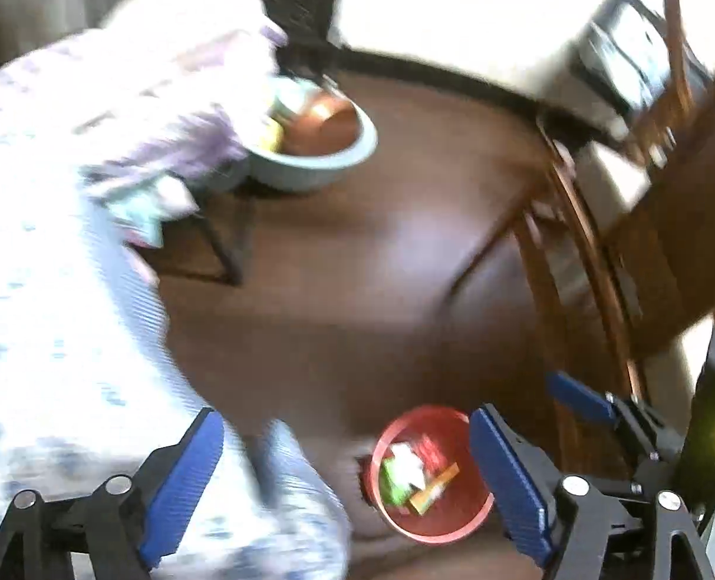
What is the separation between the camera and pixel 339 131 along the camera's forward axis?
2.661ft

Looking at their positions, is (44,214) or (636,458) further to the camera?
(44,214)

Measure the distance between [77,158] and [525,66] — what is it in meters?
1.61

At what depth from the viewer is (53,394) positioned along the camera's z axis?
0.14 metres

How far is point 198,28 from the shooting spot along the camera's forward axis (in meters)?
0.34

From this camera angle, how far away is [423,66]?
1.29 meters

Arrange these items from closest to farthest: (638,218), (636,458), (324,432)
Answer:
(636,458)
(638,218)
(324,432)

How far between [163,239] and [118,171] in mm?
391

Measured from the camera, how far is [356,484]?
0.60m

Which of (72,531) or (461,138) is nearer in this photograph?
(72,531)

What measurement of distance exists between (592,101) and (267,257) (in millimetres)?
1656

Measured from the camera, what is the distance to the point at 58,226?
20.9 centimetres

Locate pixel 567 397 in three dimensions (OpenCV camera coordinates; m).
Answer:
(0.158, 0.078, 0.230)

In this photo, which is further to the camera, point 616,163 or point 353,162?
point 353,162

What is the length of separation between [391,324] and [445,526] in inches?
17.18

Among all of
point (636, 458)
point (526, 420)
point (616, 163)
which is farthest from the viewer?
point (526, 420)

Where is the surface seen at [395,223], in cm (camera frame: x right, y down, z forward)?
(9.8, -17.3, 93.0)

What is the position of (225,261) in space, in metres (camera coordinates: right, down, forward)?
(-0.250, -0.057, 0.660)

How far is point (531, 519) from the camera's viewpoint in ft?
0.20

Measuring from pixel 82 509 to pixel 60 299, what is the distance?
168mm

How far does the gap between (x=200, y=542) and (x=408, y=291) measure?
742 millimetres

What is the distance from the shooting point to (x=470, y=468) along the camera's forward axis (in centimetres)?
52.3

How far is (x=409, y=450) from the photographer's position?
0.57 meters
